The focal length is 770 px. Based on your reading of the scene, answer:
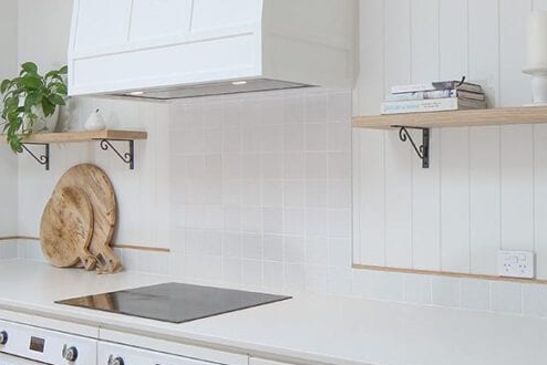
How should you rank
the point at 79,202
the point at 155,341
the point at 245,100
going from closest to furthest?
1. the point at 155,341
2. the point at 245,100
3. the point at 79,202

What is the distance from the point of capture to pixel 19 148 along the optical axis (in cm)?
346

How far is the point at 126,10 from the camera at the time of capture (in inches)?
105

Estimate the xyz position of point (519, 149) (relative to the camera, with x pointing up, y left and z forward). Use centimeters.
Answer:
(9, -71, 218)

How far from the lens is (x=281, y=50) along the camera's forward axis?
2280 millimetres

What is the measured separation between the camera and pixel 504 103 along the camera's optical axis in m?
2.19

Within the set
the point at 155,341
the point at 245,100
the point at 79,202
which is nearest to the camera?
the point at 155,341

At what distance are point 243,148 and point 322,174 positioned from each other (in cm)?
38

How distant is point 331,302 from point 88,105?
1.62m

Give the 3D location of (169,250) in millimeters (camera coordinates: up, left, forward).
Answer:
(-278, 416, 3140)

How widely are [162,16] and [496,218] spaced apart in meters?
1.24

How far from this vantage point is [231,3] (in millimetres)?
2323

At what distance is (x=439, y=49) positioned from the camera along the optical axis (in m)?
2.34

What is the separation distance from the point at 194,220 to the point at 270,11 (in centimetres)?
107

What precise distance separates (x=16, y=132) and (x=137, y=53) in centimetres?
110

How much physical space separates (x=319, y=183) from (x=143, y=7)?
0.83 meters

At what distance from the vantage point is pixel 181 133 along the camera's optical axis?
10.1ft

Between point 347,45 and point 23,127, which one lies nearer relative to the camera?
point 347,45

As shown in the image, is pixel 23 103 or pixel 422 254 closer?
pixel 422 254

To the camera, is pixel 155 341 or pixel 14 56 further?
pixel 14 56

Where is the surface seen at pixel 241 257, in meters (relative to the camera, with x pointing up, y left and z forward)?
(-0.28, 0.12, 2.87)

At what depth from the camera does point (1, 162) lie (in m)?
3.79

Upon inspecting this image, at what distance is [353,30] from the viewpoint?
8.34ft
